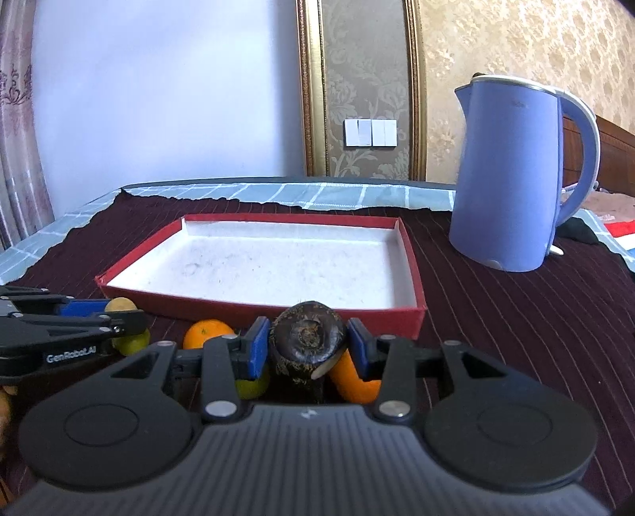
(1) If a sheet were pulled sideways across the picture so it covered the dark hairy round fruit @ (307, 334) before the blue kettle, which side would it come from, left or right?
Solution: left
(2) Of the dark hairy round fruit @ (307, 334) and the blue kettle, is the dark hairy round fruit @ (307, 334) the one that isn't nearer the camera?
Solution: no
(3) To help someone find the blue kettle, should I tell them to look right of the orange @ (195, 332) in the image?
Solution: yes
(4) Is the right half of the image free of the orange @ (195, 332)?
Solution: yes
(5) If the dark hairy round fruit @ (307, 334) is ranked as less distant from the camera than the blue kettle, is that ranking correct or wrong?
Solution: correct
